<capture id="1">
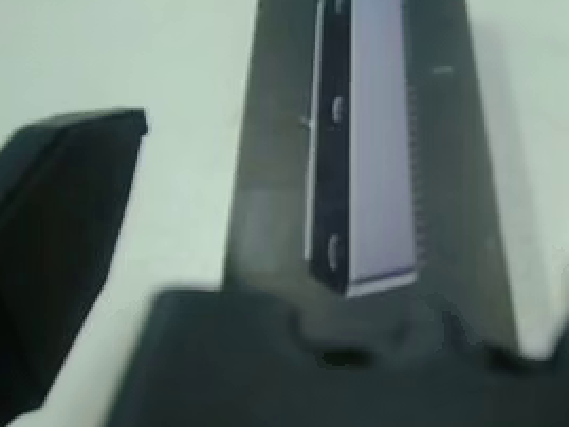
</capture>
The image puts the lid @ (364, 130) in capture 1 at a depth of 5.2 inches.
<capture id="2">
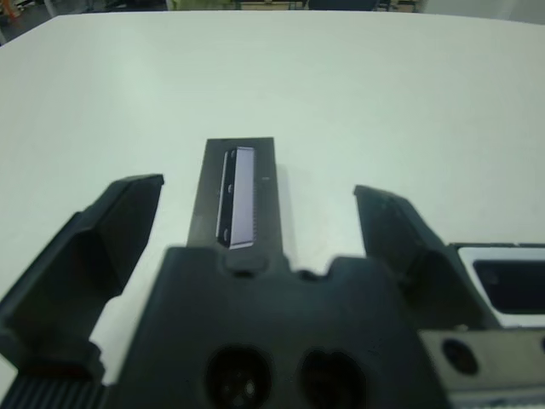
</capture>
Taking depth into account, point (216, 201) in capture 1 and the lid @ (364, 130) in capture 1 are 1.9 inches apart.
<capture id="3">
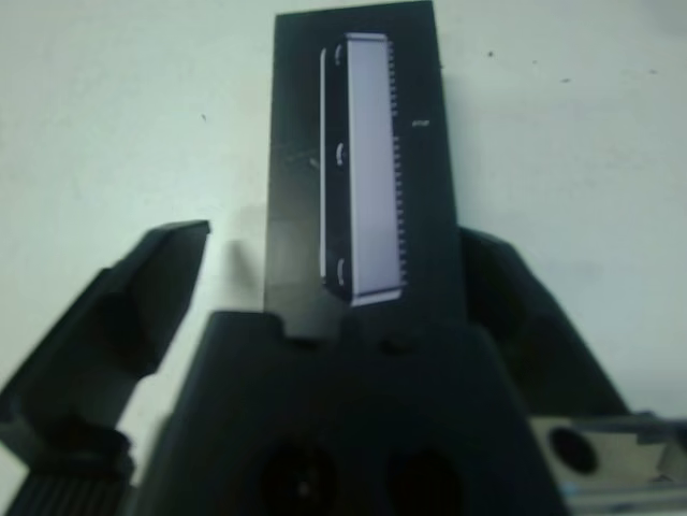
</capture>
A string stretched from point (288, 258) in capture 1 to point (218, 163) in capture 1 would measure 2.2 inches.
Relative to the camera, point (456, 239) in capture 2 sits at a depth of 6.3 inches.
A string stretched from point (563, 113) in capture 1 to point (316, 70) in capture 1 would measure 2.5 inches.
